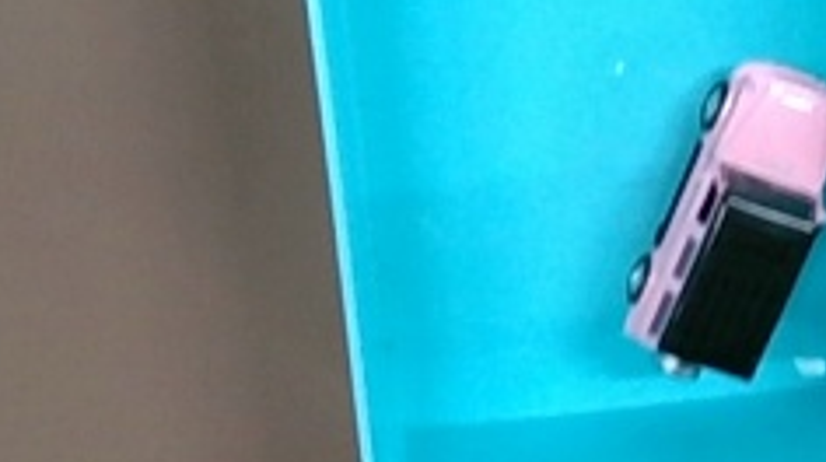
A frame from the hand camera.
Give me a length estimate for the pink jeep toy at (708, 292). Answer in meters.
Around 0.118 meters long.
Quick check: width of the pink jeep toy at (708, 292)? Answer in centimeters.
Looks like 5.0 centimeters.
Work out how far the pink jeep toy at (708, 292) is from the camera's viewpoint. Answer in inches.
I'd say 18.9 inches.
